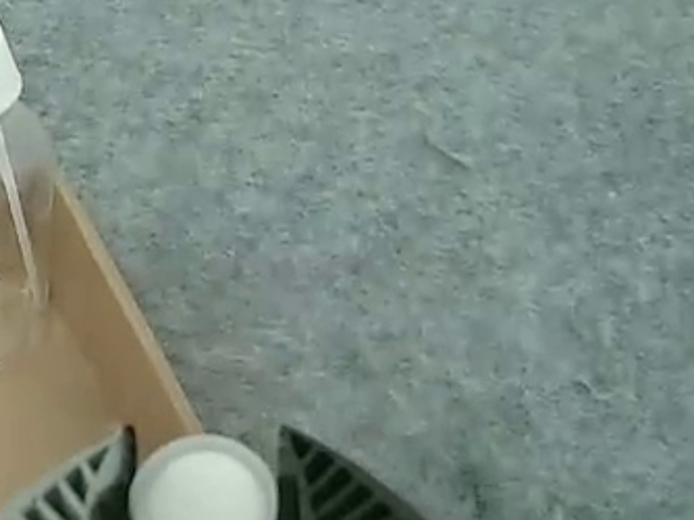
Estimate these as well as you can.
The direct distance between the box at 113,308 and the surface at 649,317 works out to 10.5 inches.
The z-distance from the camera to the box at 113,308 is 14.0 inches.
From where the picture was taken, the surface at 649,317 is about 18.8 inches away.
Comparing how far the surface at 237,36 and the surface at 136,392 are from the camera, the farther is the surface at 237,36.
As the crow flies, the surface at 348,26 to the surface at 237,36 is 2.6 inches.
Relative to the camera, the surface at 464,315 sits at a depth of 18.0 inches.
The camera sees the surface at 7,267 at a depth of 14.1 inches.
The surface at 348,26 appears at a camera distance of 21.6 inches.
